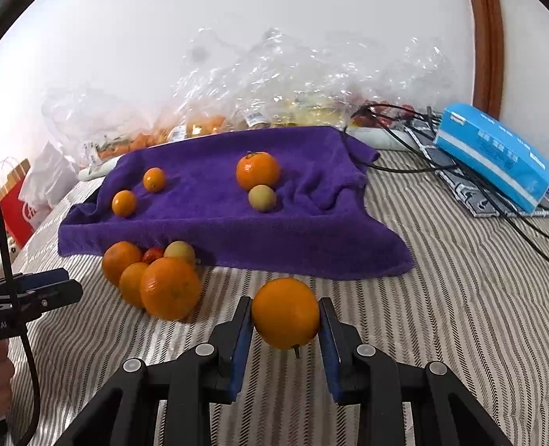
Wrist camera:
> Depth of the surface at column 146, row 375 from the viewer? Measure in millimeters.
Estimated at 57 mm.
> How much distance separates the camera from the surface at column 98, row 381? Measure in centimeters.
Close to 11.1 cm.
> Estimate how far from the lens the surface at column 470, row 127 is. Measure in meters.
It's roughly 0.193 m from the lens.
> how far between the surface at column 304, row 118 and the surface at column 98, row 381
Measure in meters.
It comes to 0.378 m.
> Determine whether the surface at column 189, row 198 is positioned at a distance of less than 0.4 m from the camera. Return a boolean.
True
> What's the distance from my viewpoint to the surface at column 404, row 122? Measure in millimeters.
About 294 mm.
